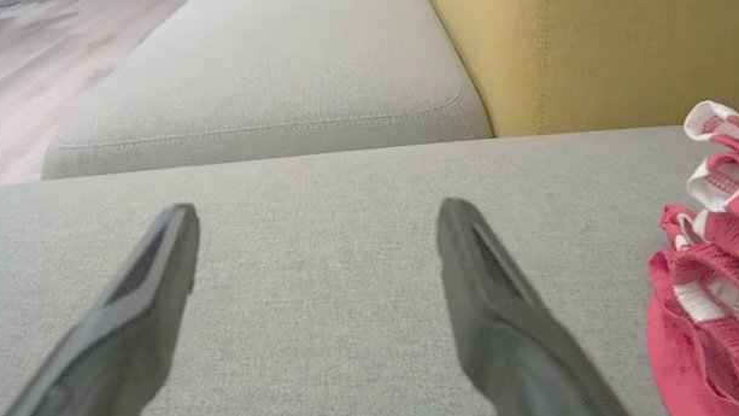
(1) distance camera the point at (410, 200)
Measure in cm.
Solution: 41.5
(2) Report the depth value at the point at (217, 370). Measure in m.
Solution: 0.293
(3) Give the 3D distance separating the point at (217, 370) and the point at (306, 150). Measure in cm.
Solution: 41.2
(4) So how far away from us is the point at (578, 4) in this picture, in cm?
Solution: 56.0
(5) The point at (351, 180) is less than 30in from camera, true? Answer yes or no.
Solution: Yes.
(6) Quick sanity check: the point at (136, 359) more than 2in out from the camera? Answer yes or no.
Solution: Yes.
